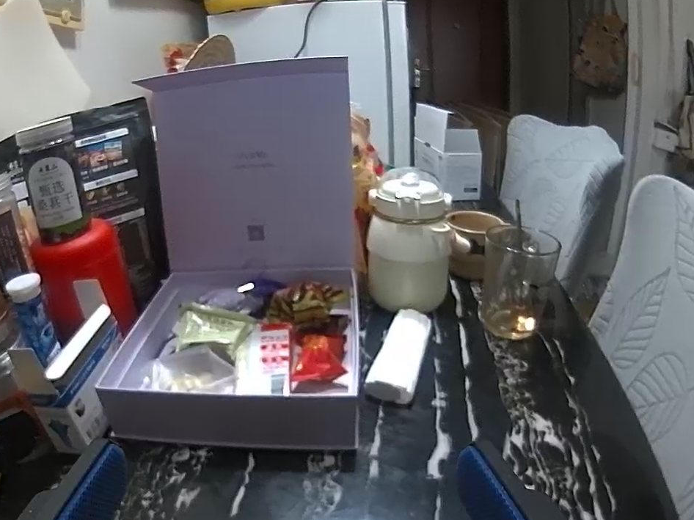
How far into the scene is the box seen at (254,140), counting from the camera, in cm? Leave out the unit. 47.2
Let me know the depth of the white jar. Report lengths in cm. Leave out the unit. 46.7
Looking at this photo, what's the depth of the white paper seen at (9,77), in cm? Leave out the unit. 47.6
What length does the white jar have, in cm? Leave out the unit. 15.7
